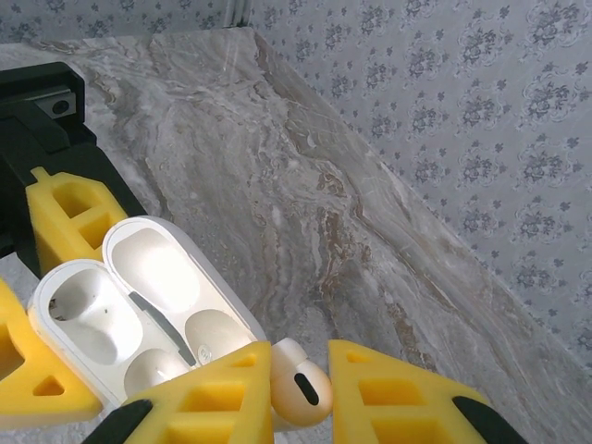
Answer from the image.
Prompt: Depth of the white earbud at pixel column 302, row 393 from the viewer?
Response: Depth: 8.4 cm.

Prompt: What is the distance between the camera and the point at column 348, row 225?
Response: Roughly 53.6 cm.

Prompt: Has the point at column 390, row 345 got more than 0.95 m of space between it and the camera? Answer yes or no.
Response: No

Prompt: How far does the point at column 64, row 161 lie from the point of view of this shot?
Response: It's roughly 10.9 cm from the lens.

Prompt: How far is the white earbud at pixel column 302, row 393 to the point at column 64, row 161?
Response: roughly 9.7 cm

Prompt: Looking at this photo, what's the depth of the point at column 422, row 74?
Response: Maybe 56.3 cm.

